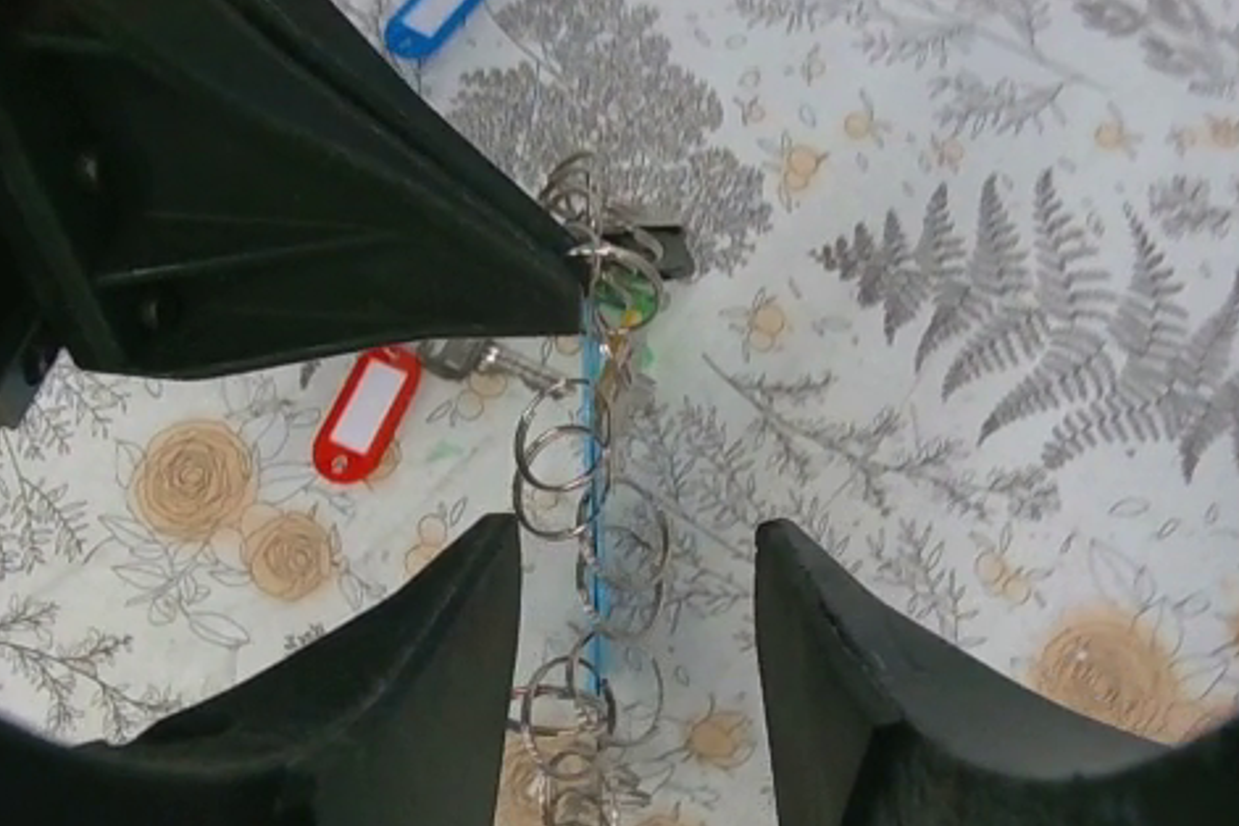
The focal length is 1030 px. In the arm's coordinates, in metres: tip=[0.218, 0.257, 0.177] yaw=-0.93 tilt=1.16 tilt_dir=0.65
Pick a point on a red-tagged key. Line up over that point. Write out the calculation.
Red-tagged key: at (364, 414)
Spot straight below the gripper: (653, 637)
Gap right in the image ≈ -0.092 m
Gap up in the image ≈ 0.070 m
Image right, in the arm's axes = (cos(yaw), sin(yaw)) = (cos(-0.93), sin(-0.93)) = (0.598, -0.802)
Image up, in the arm's axes = (-sin(yaw), cos(yaw)) = (0.802, 0.598)
Move = gap right * image right + gap up * image up = -0.092 * (0.598, -0.802) + 0.070 * (0.802, 0.598) = (0.001, 0.116) m
Target = tip + move = (0.218, 0.257) + (0.001, 0.116) = (0.219, 0.373) m
Distance to move = sqrt(0.001^2 + 0.116^2) = 0.116 m
Lined up to begin with (within 0.02 m)? 0.116 >= 0.02, so no
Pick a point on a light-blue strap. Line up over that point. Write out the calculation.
Light-blue strap: at (598, 566)
Spot straight below the gripper: (653, 637)
Gap right in the image ≈ -0.017 m
Gap up in the image ≈ 0.021 m
Image right, in the arm's axes = (cos(yaw), sin(yaw)) = (cos(-0.93), sin(-0.93)) = (0.598, -0.802)
Image up, in the arm's axes = (-sin(yaw), cos(yaw)) = (0.802, 0.598)
Move = gap right * image right + gap up * image up = -0.017 * (0.598, -0.802) + 0.021 * (0.802, 0.598) = (0.007, 0.026) m
Target = tip + move = (0.218, 0.257) + (0.007, 0.026) = (0.225, 0.283) m
Distance to move = sqrt(0.007^2 + 0.026^2) = 0.027 m
Lined up to begin with (within 0.02 m)? 0.027 >= 0.02, so no
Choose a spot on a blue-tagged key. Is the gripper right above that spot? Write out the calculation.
Blue-tagged key: at (427, 11)
Spot straight below the gripper: (653, 637)
Gap right in the image ≈ -0.079 m
Gap up in the image ≈ 0.216 m
Image right, in the arm's axes = (cos(yaw), sin(yaw)) = (cos(-0.93), sin(-0.93)) = (0.598, -0.802)
Image up, in the arm's axes = (-sin(yaw), cos(yaw)) = (0.802, 0.598)
Move = gap right * image right + gap up * image up = -0.079 * (0.598, -0.802) + 0.216 * (0.802, 0.598) = (0.126, 0.193) m
Target = tip + move = (0.218, 0.257) + (0.126, 0.193) = (0.344, 0.450) m
Distance to move = sqrt(0.126^2 + 0.193^2) = 0.230 m
Lined up (within 0.02 m)? 0.230 >= 0.02, so no
